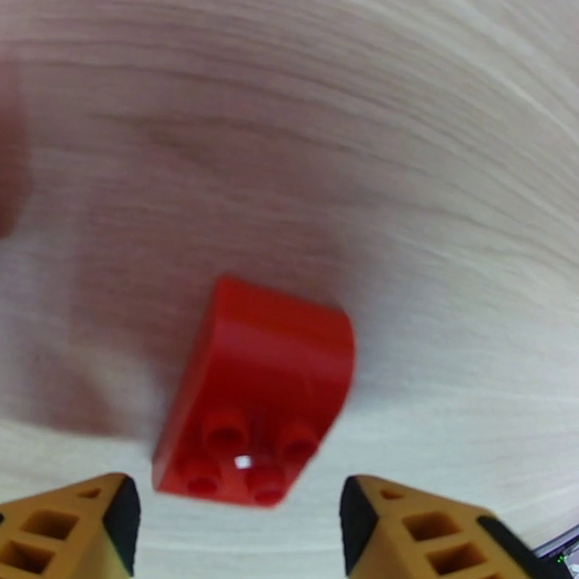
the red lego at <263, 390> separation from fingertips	0.03 m
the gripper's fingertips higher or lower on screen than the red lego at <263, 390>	lower
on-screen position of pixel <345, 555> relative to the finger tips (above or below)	below
